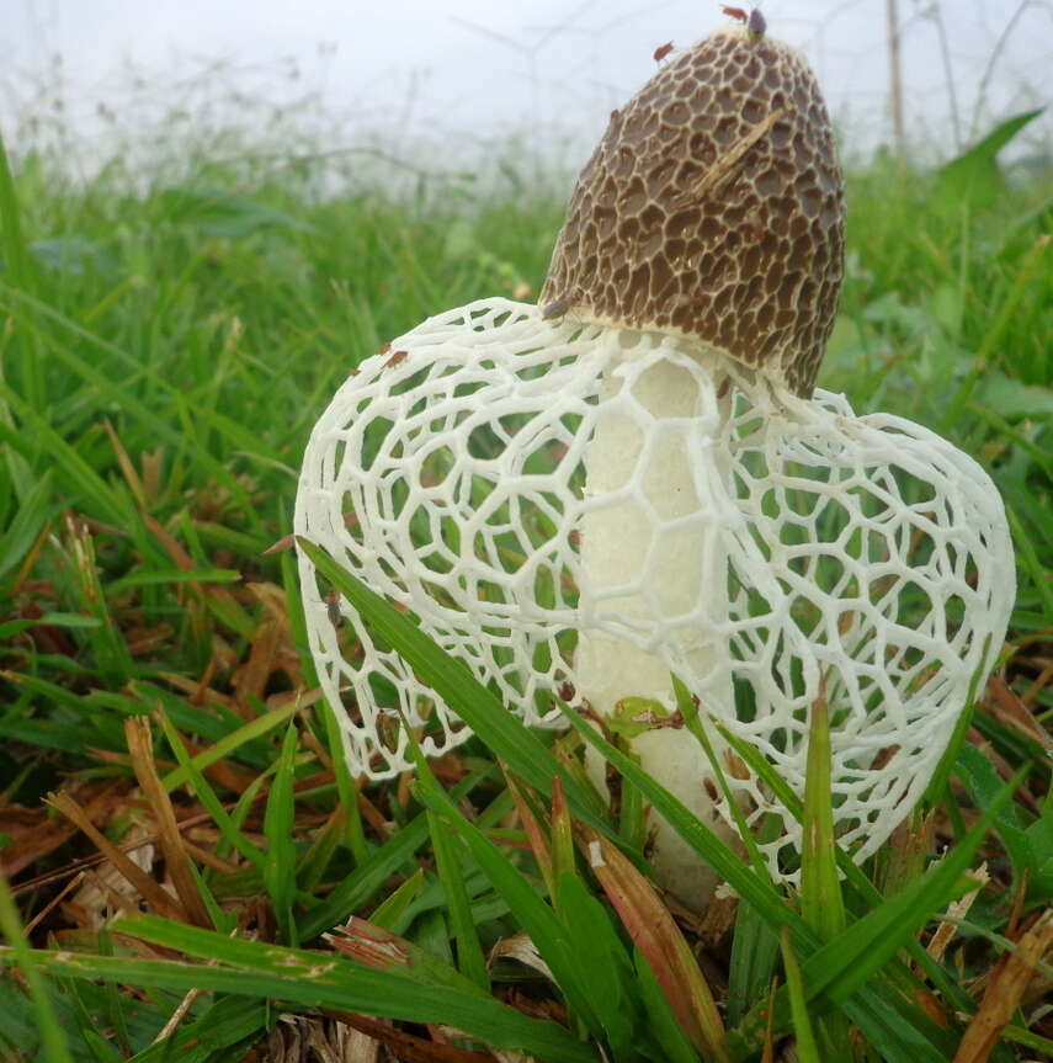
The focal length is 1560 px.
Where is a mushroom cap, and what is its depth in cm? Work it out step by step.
Location: (713, 211)
Edge pixels: (702, 340), (735, 26)
Apparent size = √((735 − 702)² + (340 − 26)²) = 316 px
True size ≈ 5.5 cm
Distance = focal length × true size ÷ apparent size = 1560 × 5.5 ÷ 316 = 27.2 cm
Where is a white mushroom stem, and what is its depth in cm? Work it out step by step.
Location: (664, 584)
Edge pixels: (649, 367), (689, 904)
Apparent size = √((689 − 649)² + (904 − 367)²) = 538 px
True size ≈ 10.2 cm
Distance = focal length × true size ÷ apparent size = 1560 × 10.2 ÷ 538 = 29.6 cm
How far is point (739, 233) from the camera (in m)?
0.266
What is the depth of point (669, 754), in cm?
30.1
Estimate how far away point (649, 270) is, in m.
0.268
